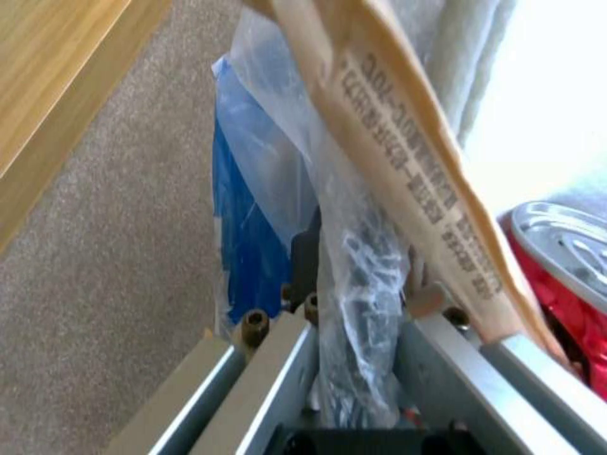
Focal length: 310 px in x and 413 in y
Seen from the camera, point (52,44) lies at a depth of 30.4 cm.
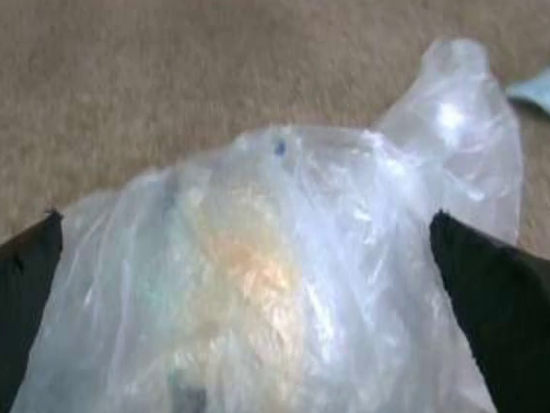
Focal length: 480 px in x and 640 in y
Seen from the camera, point (151,116) lies at a depth of 26.2 cm.
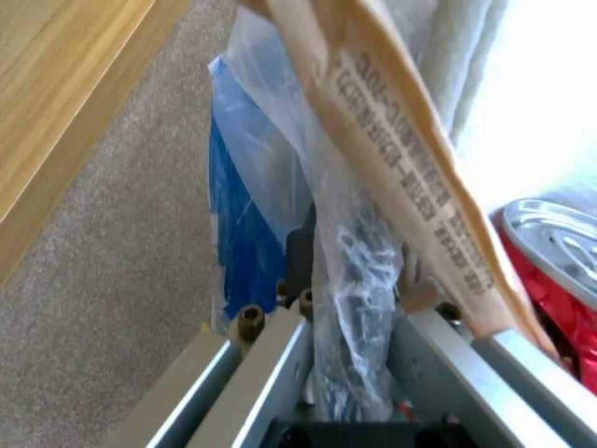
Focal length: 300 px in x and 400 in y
Seen from the camera, point (68,32) lies at a depth of 32.1 cm.
